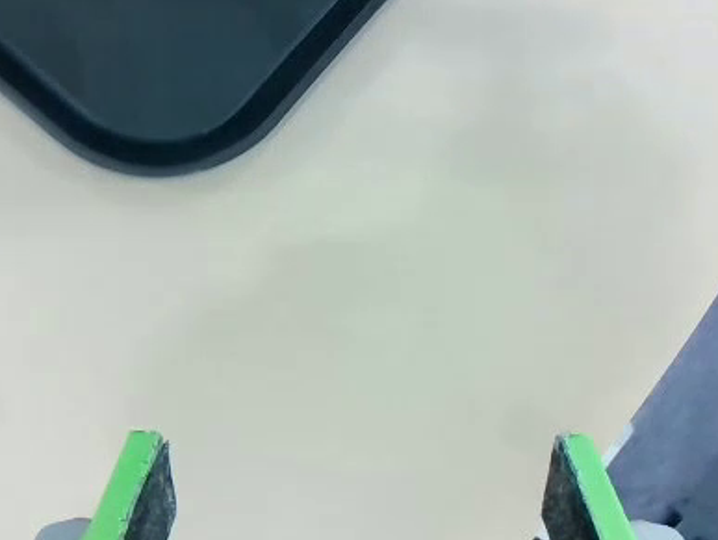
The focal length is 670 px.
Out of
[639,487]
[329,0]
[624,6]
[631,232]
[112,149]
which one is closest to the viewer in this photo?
[112,149]

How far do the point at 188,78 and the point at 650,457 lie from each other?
1608 millimetres

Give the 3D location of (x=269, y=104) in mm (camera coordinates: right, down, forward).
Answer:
(-36, -66, 261)

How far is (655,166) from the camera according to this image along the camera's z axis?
0.340 m

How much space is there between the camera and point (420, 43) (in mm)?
288

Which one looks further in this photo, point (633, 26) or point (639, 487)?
point (639, 487)

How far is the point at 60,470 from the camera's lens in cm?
27.3

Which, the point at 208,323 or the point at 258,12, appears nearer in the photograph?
the point at 258,12

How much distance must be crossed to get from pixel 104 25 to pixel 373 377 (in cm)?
19.5

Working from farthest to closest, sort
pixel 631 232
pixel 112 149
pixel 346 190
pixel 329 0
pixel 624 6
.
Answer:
1. pixel 631 232
2. pixel 624 6
3. pixel 346 190
4. pixel 329 0
5. pixel 112 149

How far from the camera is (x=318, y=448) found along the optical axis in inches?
12.15

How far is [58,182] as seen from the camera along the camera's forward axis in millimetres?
252

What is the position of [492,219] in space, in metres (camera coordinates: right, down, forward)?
(0.063, -0.024, 0.314)

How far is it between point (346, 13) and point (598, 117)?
14.3 cm

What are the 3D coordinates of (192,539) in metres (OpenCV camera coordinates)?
(-0.080, 0.129, 0.298)

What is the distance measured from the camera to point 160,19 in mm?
248

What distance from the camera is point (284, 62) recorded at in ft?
0.873

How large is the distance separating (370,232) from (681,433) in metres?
1.574

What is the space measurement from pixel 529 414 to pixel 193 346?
178 millimetres

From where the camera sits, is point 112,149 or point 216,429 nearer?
point 112,149

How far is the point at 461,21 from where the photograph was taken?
0.955 feet

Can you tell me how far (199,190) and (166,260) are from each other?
3.2cm

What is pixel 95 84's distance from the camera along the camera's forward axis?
24.5cm
